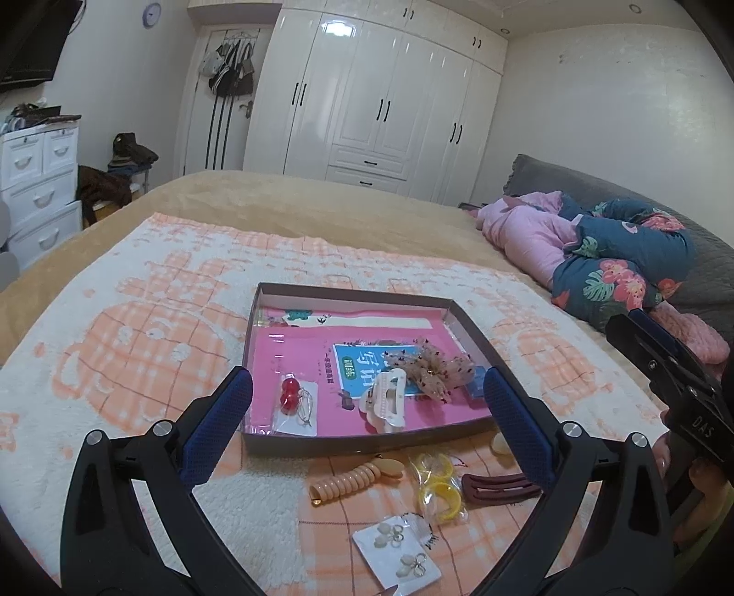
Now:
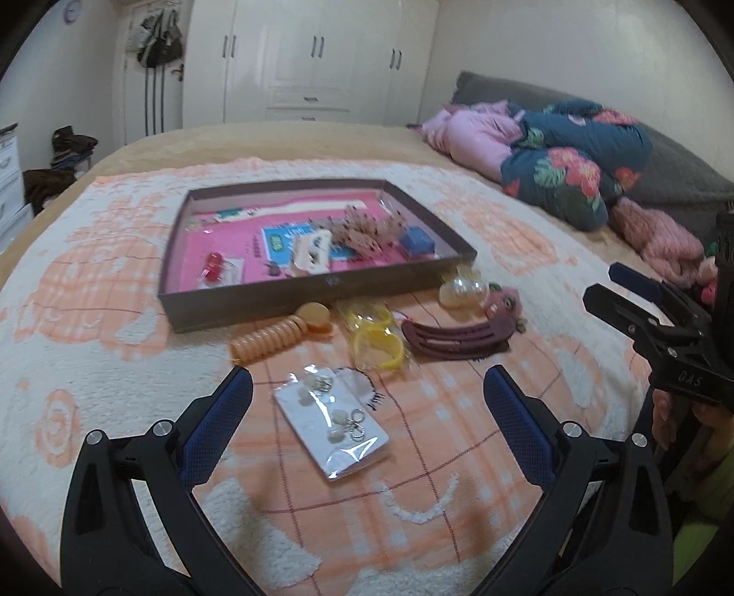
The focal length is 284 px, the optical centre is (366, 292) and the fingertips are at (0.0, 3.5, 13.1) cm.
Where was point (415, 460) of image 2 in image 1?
[455, 587]
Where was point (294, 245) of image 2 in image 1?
[373, 385]
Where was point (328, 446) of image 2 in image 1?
[395, 579]
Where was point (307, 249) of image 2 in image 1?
[384, 392]
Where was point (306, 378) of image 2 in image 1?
[380, 525]
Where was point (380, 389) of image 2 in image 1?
[437, 532]
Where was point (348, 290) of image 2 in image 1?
[418, 441]
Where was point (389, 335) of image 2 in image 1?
[450, 490]
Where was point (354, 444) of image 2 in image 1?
[415, 578]
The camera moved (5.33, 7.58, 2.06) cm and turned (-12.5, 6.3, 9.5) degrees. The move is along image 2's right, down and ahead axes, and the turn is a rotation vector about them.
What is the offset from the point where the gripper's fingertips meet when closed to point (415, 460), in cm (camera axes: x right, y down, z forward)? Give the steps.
Match in image 1: (455, 587)
Lens distortion: too large to triangulate
Depth ≈ 13.9 cm
Right of the camera ≈ 2.8 cm
Down from the camera ≈ 9.6 cm
Offset = (right, down, depth) − fingertips = (2.8, 9.6, 13.9) − (0.0, 3.5, 13.1) = (2.8, 6.1, 0.8) cm
Would the fingertips close on that exact spot? no
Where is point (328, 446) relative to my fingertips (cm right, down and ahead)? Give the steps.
Match in image 1: (395, 579)
Lens distortion: too large to triangulate
Depth ≈ 13.1 cm
Right of the camera ≈ -2.0 cm
Down from the camera ≈ 8.0 cm
Offset = (right, down, depth) − fingertips = (-2.0, 8.0, 13.1) − (0.0, 3.5, 13.1) = (-2.0, 4.5, 0.0) cm
Would the fingertips close on that exact spot? no
